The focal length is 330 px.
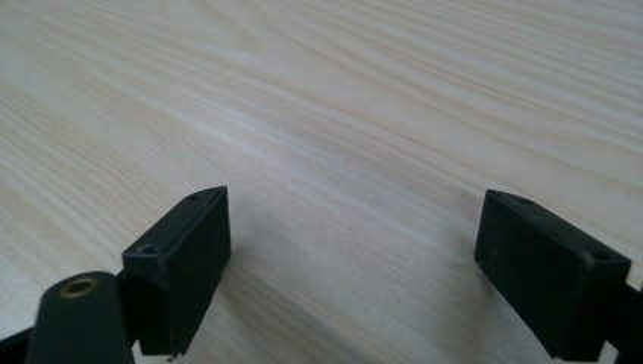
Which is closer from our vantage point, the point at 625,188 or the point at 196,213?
the point at 196,213

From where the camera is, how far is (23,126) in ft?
0.42

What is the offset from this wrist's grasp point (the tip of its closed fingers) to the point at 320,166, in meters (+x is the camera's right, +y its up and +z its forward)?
(-0.009, 0.012, 0.007)

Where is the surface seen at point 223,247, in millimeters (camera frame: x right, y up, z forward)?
(-25, -17, 86)

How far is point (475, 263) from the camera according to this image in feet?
0.34

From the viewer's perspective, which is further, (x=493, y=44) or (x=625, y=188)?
(x=493, y=44)

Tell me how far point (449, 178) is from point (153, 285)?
0.320 ft

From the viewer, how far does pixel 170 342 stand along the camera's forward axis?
0.203 feet

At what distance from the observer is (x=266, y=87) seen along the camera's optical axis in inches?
5.44

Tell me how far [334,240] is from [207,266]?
0.04m

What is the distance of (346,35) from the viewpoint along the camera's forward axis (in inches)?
6.08

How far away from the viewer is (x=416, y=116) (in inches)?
5.14

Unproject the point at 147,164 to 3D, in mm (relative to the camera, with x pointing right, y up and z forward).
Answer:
(-63, 6, 120)

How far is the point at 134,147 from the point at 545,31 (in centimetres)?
18.9

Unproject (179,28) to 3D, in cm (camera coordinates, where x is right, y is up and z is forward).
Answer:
(-6.8, 7.4, 15.8)

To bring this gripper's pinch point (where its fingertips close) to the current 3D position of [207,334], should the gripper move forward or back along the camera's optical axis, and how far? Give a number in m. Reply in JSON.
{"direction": "back", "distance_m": 0.020}

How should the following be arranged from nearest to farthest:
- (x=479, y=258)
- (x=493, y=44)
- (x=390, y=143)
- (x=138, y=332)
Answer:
(x=138, y=332) < (x=479, y=258) < (x=390, y=143) < (x=493, y=44)

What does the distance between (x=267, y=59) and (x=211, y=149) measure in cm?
5.1

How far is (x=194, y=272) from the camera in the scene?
69 millimetres

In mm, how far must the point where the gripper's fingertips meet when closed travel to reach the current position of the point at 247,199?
34

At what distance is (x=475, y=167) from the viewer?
0.390 ft

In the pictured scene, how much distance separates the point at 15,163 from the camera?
0.12 metres

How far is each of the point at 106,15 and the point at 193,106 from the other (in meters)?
0.08

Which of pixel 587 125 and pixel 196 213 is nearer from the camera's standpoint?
pixel 196 213

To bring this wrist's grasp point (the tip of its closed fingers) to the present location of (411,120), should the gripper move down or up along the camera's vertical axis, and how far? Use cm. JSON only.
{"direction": "up", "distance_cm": 3.1}

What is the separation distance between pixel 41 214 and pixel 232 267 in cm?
7.0

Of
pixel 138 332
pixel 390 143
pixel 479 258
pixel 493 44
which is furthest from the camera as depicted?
pixel 493 44
